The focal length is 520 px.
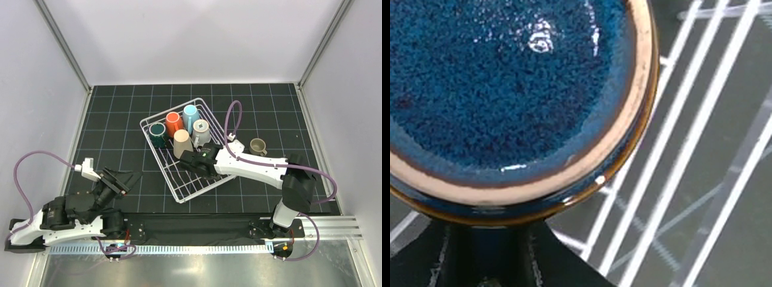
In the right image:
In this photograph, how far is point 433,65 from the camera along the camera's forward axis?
0.08 metres

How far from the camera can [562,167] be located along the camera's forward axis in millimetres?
84

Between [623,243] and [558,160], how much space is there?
0.19 meters

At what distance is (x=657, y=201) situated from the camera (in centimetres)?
26.0

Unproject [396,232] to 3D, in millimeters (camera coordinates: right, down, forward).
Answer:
(-100, 48, 268)

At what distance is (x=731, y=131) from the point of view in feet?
0.83

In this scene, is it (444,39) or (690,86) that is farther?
(690,86)

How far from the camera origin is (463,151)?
79 mm

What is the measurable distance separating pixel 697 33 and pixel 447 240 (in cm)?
17.4

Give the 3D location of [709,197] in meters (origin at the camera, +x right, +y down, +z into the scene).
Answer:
(0.060, 0.026, 0.259)

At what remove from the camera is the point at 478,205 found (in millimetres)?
82

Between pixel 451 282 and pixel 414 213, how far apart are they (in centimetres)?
19.3

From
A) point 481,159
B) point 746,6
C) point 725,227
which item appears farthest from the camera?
point 725,227

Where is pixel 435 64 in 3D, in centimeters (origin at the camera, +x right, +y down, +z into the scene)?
(-2.3, -1.3, 8.0)

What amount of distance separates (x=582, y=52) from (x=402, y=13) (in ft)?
0.10

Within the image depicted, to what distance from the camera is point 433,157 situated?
7.8 cm

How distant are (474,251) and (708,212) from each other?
176 millimetres

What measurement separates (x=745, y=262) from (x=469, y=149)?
8.50 inches

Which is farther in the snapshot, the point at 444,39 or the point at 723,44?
the point at 723,44

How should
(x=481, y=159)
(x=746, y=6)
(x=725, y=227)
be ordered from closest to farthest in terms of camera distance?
(x=481, y=159)
(x=746, y=6)
(x=725, y=227)

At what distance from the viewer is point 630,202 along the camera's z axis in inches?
10.23

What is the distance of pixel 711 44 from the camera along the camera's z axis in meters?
0.25

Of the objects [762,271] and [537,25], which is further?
[762,271]
